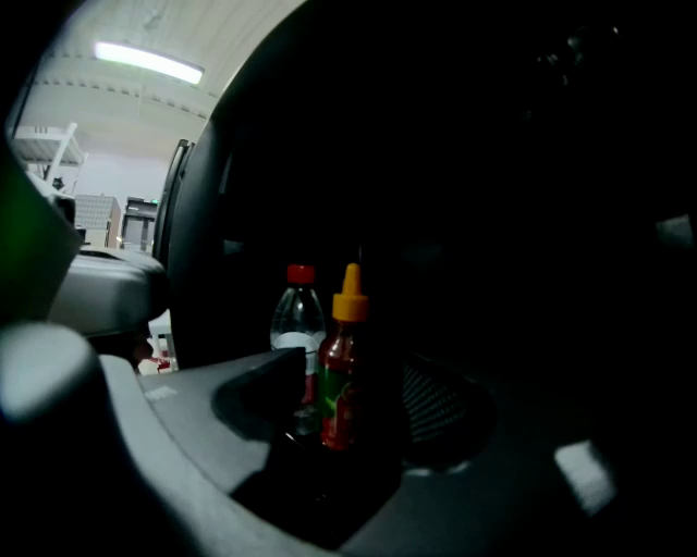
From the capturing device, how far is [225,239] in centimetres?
14.5

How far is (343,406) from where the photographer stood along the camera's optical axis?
11.0cm

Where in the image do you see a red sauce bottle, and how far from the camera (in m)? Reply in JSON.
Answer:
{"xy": [339, 376], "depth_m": 0.113}

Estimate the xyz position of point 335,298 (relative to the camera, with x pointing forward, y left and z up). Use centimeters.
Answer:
(13.1, 1.1, -2.1)

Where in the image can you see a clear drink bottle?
(296, 317)

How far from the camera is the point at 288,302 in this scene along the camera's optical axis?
0.164 meters

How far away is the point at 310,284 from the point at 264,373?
0.122m

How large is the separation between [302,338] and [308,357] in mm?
21

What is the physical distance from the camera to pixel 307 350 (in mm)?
152

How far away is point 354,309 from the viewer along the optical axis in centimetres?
12.4

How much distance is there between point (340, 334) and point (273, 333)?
8.2 centimetres

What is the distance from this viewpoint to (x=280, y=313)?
0.162 metres

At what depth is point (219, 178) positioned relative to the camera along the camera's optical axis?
0.427 ft

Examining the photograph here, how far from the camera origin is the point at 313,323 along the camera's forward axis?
161 millimetres

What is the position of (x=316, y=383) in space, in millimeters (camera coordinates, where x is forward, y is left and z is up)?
(155, 36, -119)
